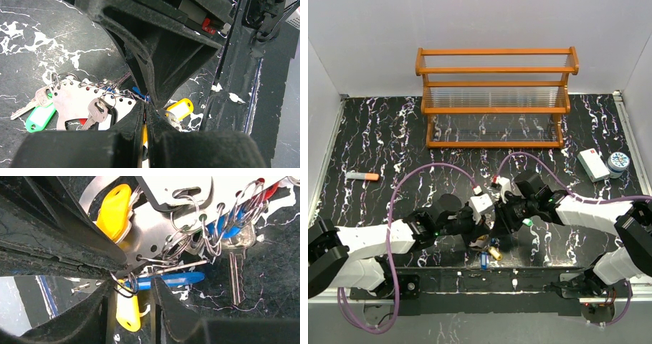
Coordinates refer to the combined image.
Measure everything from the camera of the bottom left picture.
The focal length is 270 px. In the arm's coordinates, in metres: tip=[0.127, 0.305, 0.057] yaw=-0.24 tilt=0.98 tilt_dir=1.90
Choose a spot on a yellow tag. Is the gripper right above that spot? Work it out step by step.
Yellow tag: pixel (129, 313)
Where the gripper would land: (174, 271)
Gap right in the picture: about -0.029 m
Gap up in the picture: about -0.032 m
Picture right, in the arm's axes = (cos(yaw), sin(yaw)) = (cos(-0.24), sin(-0.24)) = (0.971, -0.238)
Picture up, in the arm's axes = (-sin(yaw), cos(yaw)) = (0.238, 0.971)
Move = gap right * picture right + gap up * picture up = -0.029 * (0.971, -0.238) + (-0.032) * (0.238, 0.971) = (-0.036, -0.024) m
New position = tip + move = (0.127, 0.305) + (-0.036, -0.024) = (0.091, 0.281) m
Distance to move = sqrt((-0.036)^2 + (-0.024)^2) = 0.043 m
Lined up (within 0.02 m)? 0.043 >= 0.02, so no
